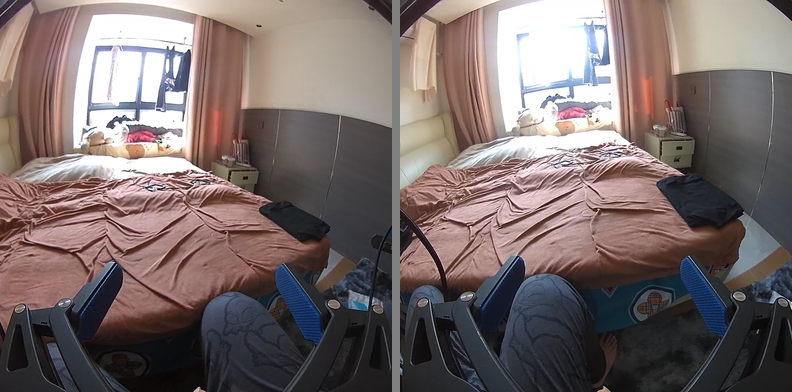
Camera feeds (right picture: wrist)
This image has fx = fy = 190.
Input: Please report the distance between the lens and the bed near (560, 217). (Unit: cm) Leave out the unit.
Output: 53.8
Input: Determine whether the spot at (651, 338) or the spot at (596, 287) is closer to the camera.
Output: spot at (596, 287)
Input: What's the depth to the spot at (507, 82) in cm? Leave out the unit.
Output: 131.4
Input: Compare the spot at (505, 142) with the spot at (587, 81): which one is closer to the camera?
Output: spot at (505, 142)
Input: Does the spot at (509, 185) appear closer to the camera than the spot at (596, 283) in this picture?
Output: no
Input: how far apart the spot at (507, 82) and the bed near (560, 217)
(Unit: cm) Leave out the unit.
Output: 147.4
